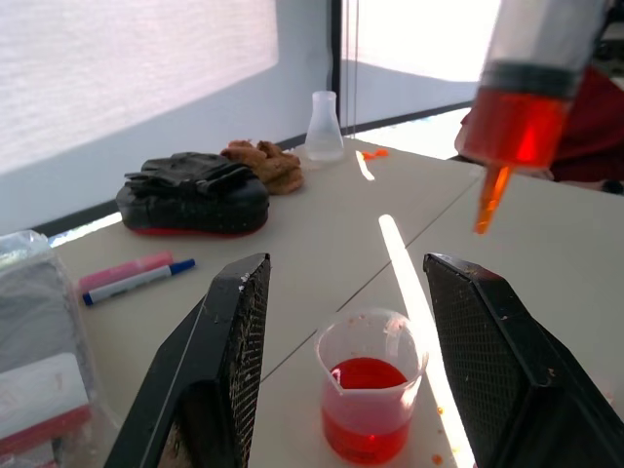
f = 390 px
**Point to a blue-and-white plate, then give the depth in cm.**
not in this picture

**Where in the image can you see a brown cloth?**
(264, 161)

